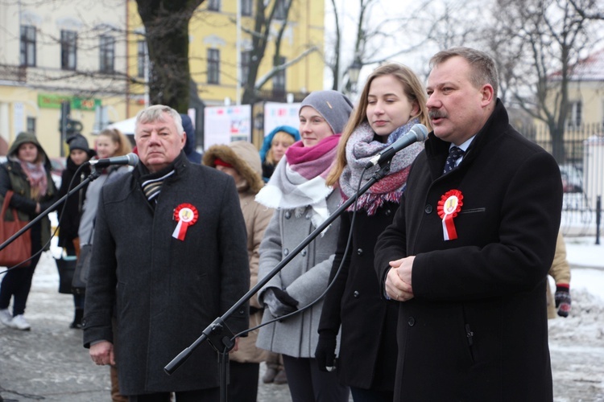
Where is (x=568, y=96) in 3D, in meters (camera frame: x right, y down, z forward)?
(16.73, -6.54, 52.72)

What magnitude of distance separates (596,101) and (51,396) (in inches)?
2079

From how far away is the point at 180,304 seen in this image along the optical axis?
4070mm

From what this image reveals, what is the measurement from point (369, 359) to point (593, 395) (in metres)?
3.71

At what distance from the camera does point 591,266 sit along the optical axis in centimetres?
1352

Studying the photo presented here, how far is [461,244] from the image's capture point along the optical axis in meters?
2.81

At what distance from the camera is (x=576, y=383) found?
7051 mm

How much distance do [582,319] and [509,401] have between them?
711 cm

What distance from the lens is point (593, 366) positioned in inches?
301

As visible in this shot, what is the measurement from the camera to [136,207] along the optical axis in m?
4.19

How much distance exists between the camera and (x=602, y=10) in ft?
58.1

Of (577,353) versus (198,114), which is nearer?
(577,353)

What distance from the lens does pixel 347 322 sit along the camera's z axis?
12.3 ft

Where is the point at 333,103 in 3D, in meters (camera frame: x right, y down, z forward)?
(0.17, -0.53, 4.57)

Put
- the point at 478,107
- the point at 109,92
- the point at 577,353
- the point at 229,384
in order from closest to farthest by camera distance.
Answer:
1. the point at 478,107
2. the point at 229,384
3. the point at 577,353
4. the point at 109,92

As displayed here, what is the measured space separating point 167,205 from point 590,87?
50.4m

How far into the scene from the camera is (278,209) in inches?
180

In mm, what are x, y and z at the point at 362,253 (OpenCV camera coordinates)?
(273, 237, 3771)

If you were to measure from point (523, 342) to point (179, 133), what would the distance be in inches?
87.7

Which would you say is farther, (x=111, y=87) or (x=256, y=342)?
(x=111, y=87)

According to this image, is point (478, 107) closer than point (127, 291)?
Yes

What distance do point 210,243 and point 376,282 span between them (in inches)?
36.2

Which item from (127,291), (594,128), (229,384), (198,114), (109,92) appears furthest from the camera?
(198,114)
